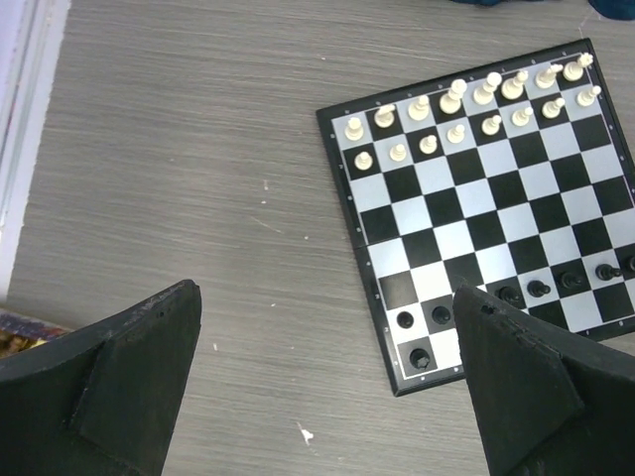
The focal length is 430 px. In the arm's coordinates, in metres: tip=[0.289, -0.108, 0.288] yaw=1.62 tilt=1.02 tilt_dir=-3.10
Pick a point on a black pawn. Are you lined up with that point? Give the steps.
Black pawn: at (539, 290)
Spot straight below the gripper: (329, 299)
Gap right in the image ≈ 0.190 m
Gap up in the image ≈ 0.008 m
Image right, in the arm's axes = (cos(yaw), sin(yaw)) = (cos(1.62), sin(1.62)) = (-0.049, 0.999)
Image up, in the arm's axes = (-sin(yaw), cos(yaw)) = (-0.999, -0.049)
Move = gap right * image right + gap up * image up = 0.190 * (-0.049, 0.999) + 0.008 * (-0.999, -0.049) = (-0.017, 0.189) m
Goal = tip + move = (0.289, -0.108) + (-0.017, 0.189) = (0.272, 0.081) m
Distance to move = sqrt((-0.017)^2 + 0.189^2) = 0.190 m
Lined up (within 0.02 m)? 0.190 >= 0.02, so no
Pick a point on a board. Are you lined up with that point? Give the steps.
Board: at (495, 213)
Spot straight below the gripper: (329, 299)
Gap right in the image ≈ 0.157 m
Gap up in the image ≈ 0.079 m
Image right, in the arm's axes = (cos(yaw), sin(yaw)) = (cos(1.62), sin(1.62)) = (-0.049, 0.999)
Image up, in the arm's axes = (-sin(yaw), cos(yaw)) = (-0.999, -0.049)
Move = gap right * image right + gap up * image up = 0.157 * (-0.049, 0.999) + 0.079 * (-0.999, -0.049) = (-0.087, 0.153) m
Goal = tip + move = (0.289, -0.108) + (-0.087, 0.153) = (0.202, 0.045) m
Distance to move = sqrt((-0.087)^2 + 0.153^2) = 0.176 m
Lined up (within 0.02 m)? 0.176 >= 0.02, so no
